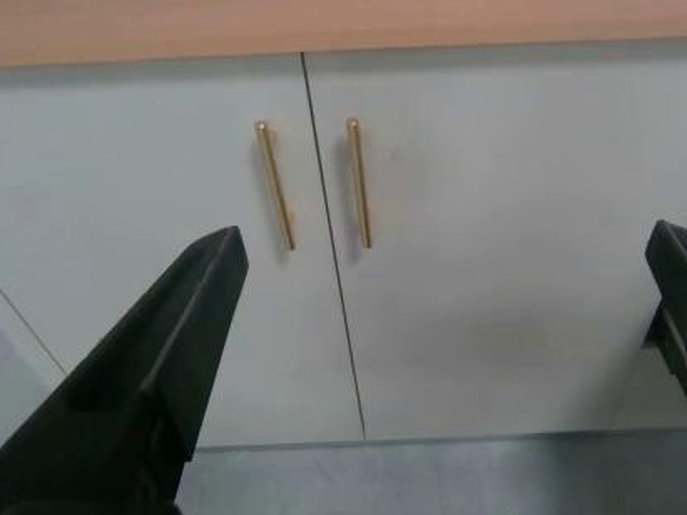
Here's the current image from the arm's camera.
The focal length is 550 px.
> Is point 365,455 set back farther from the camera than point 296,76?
Yes
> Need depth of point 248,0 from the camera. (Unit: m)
0.501 m
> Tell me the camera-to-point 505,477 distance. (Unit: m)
0.925 m
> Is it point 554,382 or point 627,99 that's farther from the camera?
Point 554,382
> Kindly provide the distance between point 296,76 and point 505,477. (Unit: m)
0.772 m
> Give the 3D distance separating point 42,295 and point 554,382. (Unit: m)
0.679 m
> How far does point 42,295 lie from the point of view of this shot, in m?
0.666 m
